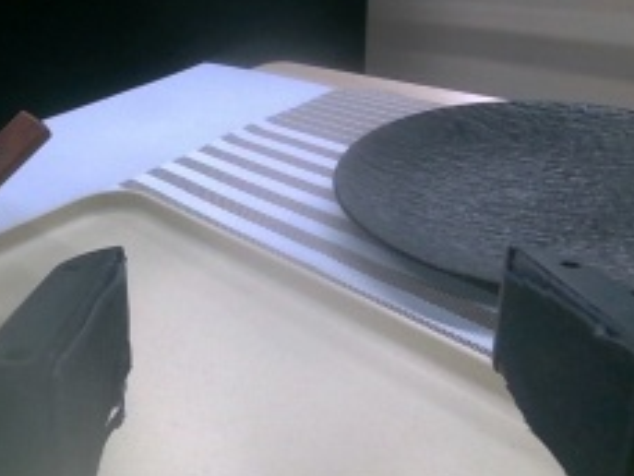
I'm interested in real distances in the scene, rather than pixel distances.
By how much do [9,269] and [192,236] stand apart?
9.8 cm

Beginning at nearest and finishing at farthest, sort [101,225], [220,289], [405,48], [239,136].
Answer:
[220,289]
[101,225]
[239,136]
[405,48]

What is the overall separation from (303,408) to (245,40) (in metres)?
0.97

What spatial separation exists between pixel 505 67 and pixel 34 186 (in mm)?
1310

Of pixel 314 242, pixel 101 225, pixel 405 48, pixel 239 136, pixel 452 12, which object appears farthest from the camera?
pixel 405 48

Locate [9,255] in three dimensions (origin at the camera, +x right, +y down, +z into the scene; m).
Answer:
(-0.169, 0.010, 0.315)

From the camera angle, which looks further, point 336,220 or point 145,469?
point 336,220

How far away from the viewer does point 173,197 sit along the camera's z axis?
36.8 cm

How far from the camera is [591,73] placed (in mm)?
1389

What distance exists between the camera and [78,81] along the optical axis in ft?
2.74

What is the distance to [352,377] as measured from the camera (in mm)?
226

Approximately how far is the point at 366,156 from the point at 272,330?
14.0cm

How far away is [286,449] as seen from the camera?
199 mm

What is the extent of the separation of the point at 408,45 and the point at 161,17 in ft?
2.73

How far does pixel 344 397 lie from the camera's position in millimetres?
218

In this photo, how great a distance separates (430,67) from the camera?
1586 mm

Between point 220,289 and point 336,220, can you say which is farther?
point 336,220

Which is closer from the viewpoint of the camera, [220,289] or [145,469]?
[145,469]

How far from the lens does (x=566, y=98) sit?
1435 millimetres

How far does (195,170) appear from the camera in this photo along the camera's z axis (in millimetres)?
400

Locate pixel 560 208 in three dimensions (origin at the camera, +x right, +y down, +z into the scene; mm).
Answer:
(121, -14, 314)

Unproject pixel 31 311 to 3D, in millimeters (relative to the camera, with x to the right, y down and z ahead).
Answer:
(-37, 9, 73)
